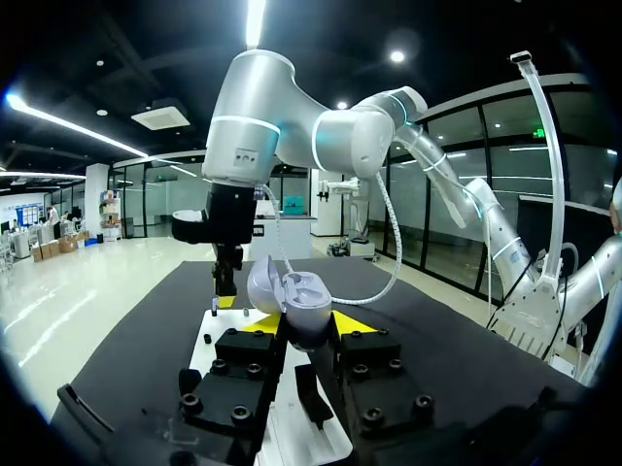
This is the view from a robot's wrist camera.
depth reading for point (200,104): 2.4 m.
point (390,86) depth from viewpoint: 2.2 m.
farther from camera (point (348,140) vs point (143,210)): Point (143,210).
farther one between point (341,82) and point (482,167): Point (341,82).
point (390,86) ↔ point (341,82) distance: 0.7 m.
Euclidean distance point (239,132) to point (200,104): 3.5 m.
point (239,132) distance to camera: 0.2 m.
